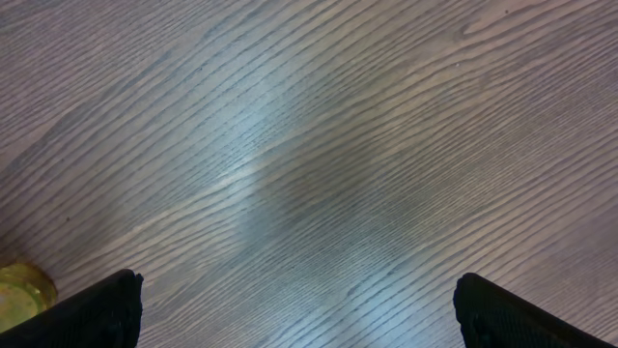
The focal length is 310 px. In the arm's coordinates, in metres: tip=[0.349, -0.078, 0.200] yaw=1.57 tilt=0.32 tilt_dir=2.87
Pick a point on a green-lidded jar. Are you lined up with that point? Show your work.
Green-lidded jar: pixel (29, 294)
Where the gripper would land: (288, 182)
Error right in the picture ≈ -0.220 m
Error up in the picture ≈ -0.090 m
Picture right, in the arm's axes = (cos(yaw), sin(yaw)) = (cos(1.57), sin(1.57)) = (0.001, 1.000)
Picture up, in the arm's axes = (-sin(yaw), cos(yaw)) = (-1.000, 0.001)
Move = error right · picture right + error up · picture up = -0.220 · (0.001, 1.000) + (-0.090) · (-1.000, 0.001) = (0.090, -0.220) m
Target = tip + move = (0.349, -0.078) + (0.090, -0.220) = (0.439, -0.298) m
Distance to move = √(0.090² + (-0.220)²) = 0.238 m
Lined up (within 0.02 m)? 0.238 ≥ 0.02, so no
